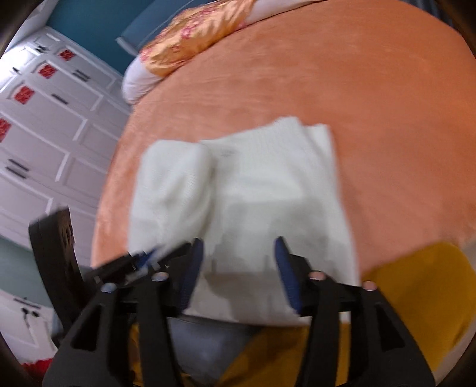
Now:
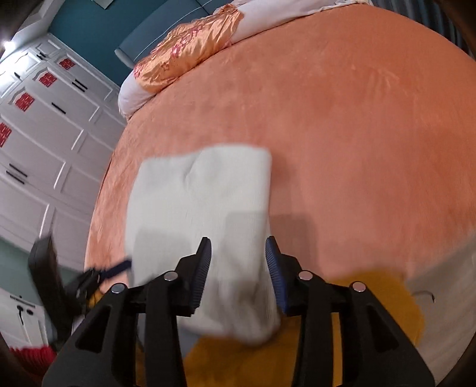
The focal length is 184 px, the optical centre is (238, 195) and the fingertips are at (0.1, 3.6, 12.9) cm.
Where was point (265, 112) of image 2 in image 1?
[309, 83]
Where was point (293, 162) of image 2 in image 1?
[355, 132]
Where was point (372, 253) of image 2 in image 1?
[438, 227]
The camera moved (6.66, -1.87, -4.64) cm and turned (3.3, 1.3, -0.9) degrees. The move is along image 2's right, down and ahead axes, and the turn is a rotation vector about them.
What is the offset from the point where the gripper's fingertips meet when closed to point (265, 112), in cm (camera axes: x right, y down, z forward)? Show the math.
Same point in image 1: (309, 83)
Lens distortion: too large to triangulate
Estimated depth ≈ 31.1 cm
Right of the camera ≈ 4.9 cm
Down from the camera ≈ -15.2 cm
Offset = (right, down, depth) − fingertips = (4.9, -15.2, 31.1) − (0.1, 3.6, 12.9) = (4.8, -18.8, 18.2) cm
Is that point where the fingertips would close? no
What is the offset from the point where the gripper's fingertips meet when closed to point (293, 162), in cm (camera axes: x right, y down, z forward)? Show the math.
Same point in image 1: (355, 132)
Lens distortion: too large to triangulate
Estimated depth ≈ 24.4 cm
Right of the camera ≈ 7.6 cm
Down from the camera ≈ -4.6 cm
Offset = (right, down, depth) − fingertips = (7.6, -4.6, 24.4) − (0.1, 3.6, 12.9) = (7.5, -8.2, 11.5) cm
Is that point where the fingertips would close? no
